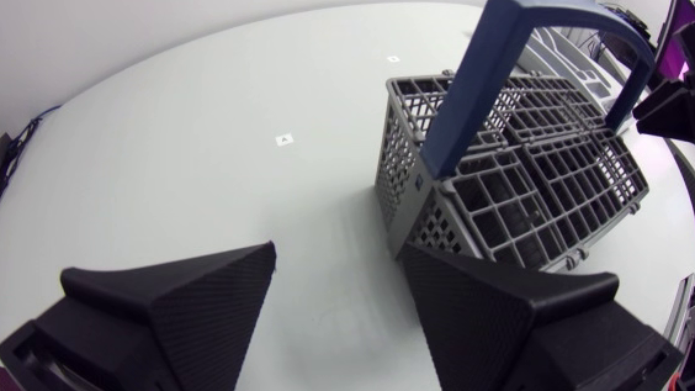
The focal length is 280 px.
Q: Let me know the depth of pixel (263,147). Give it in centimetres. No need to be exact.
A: The z-distance from the camera to pixel (263,147) is 29 centimetres.
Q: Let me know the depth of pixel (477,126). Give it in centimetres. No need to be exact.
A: The z-distance from the camera to pixel (477,126) is 10 centimetres.
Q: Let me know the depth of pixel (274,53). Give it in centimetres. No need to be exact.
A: The z-distance from the camera to pixel (274,53) is 40 centimetres.
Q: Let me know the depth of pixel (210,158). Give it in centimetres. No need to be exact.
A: The z-distance from the camera to pixel (210,158) is 28 centimetres.
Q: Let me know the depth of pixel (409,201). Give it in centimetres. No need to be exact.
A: The z-distance from the camera to pixel (409,201) is 16 centimetres.
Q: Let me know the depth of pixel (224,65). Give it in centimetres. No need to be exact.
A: The z-distance from the camera to pixel (224,65) is 38 centimetres.
